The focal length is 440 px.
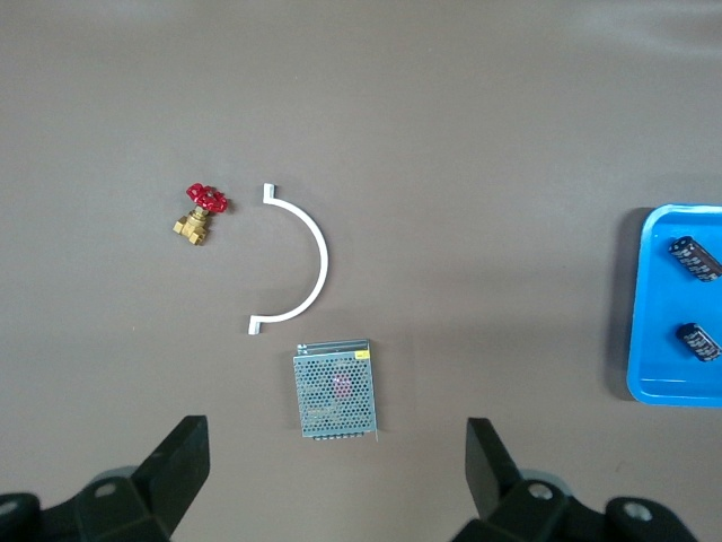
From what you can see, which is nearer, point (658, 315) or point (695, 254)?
point (695, 254)

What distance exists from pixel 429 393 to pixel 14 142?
647 millimetres

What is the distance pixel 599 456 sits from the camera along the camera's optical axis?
61.3cm

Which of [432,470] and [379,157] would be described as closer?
[379,157]

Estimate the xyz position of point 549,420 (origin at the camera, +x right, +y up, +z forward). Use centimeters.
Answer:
(25.9, -20.2, 60.8)

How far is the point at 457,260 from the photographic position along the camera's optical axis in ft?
1.925

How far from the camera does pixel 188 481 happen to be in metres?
0.135

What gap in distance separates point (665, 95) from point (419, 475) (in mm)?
609

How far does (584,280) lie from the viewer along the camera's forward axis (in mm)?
590

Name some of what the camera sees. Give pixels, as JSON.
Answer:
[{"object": "metal mesh box", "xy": [334, 391]}]

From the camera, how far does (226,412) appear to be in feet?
1.991

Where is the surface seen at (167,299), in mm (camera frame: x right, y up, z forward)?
(-268, -33, 592)

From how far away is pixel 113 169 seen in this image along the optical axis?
575mm

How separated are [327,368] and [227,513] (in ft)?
0.895

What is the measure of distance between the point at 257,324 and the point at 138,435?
24.2cm

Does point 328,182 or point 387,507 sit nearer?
point 328,182

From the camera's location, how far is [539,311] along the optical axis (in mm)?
593

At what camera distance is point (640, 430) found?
2.000 feet
